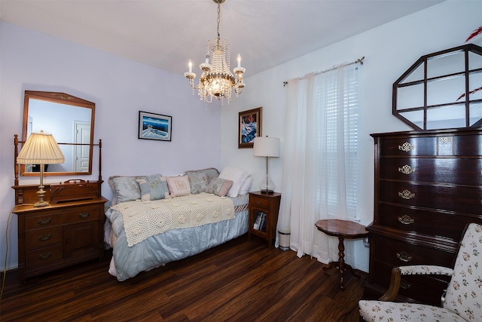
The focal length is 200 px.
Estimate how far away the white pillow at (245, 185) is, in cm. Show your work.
Opposite edges: (251, 174), (240, 195)
True size ≈ 42.1 cm
Size in the image = √((251 − 240)² + (195 − 174)²) = 24 px
Distance = focal length × true size ÷ size in the image = 200 × 42.1 ÷ 24 = 350.8 cm
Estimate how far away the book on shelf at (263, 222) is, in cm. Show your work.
Opposite edges: (265, 214), (262, 231)
True size ≈ 27.2 cm
Size in the image = √((265 − 262)² + (231 − 214)²) = 17 px
Distance = focal length × true size ÷ size in the image = 200 × 27.2 ÷ 17 = 320.0 cm
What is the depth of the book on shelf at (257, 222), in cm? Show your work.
Opposite edges: (259, 211), (257, 230)
True size ≈ 29.6 cm
Size in the image = √((259 − 257)² + (230 − 211)²) = 19 px
Distance = focal length × true size ÷ size in the image = 200 × 29.6 ÷ 19 = 311.6 cm
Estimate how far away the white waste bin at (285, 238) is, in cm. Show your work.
Opposite edges: (284, 227), (284, 250)
True size ≈ 32.7 cm
Size in the image = 250 − 227 = 23 px
Distance = focal length × true size ÷ size in the image = 200 × 32.7 ÷ 23 = 284.3 cm
